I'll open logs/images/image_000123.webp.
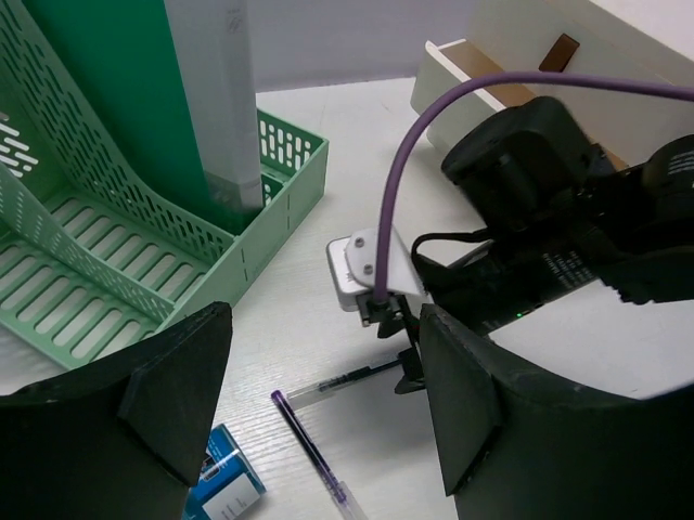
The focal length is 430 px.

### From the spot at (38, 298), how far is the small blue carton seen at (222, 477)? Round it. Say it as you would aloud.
Twenty-eight centimetres

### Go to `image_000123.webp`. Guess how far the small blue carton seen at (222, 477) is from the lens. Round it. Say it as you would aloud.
Thirty centimetres

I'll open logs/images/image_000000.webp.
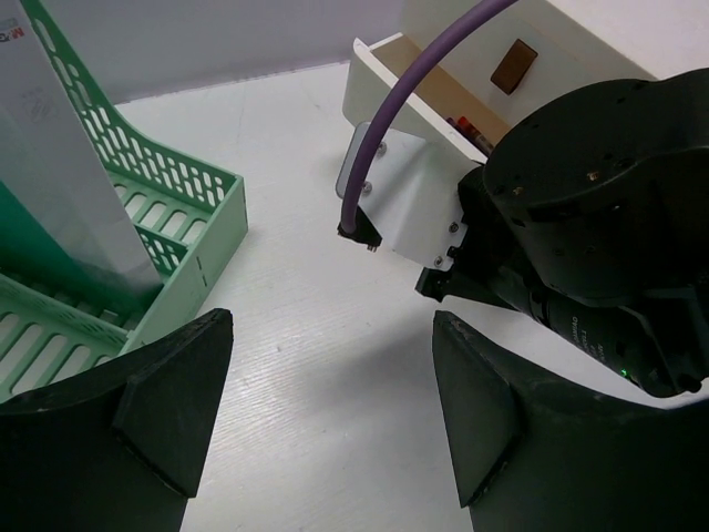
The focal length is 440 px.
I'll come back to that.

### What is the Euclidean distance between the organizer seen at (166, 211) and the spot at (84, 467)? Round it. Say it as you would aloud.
Forty-two centimetres

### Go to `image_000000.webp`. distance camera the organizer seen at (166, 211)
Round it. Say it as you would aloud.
Forty-five centimetres

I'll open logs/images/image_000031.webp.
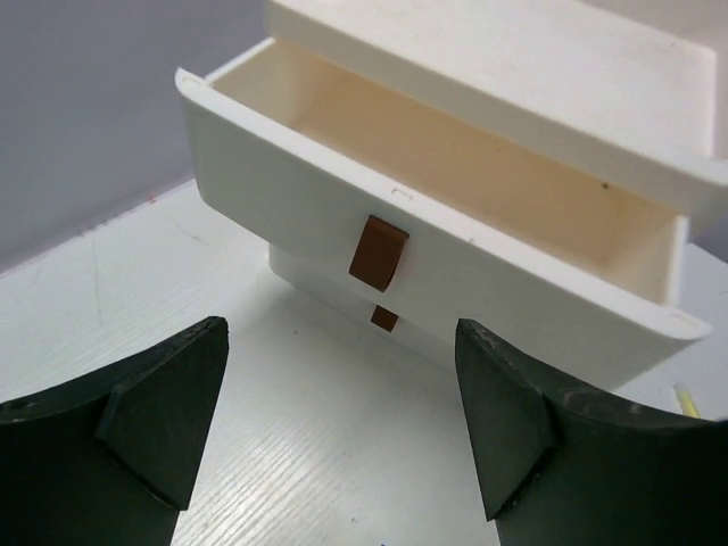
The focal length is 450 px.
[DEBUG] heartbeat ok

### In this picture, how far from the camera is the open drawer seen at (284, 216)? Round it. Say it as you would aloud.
Twenty-four centimetres

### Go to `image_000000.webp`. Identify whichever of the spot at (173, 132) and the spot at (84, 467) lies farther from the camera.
The spot at (173, 132)

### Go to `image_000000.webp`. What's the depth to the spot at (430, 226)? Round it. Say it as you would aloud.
Twenty-two centimetres

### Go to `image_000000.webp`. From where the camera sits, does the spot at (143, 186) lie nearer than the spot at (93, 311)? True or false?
False

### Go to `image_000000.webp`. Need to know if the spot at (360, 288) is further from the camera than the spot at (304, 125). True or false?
False

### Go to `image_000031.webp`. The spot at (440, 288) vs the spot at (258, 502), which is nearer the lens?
The spot at (440, 288)

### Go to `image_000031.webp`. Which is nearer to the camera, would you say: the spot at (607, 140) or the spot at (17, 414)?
The spot at (17, 414)

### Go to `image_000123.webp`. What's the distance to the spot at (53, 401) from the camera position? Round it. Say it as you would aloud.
Six centimetres

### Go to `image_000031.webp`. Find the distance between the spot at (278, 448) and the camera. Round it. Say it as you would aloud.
Thirty-four centimetres

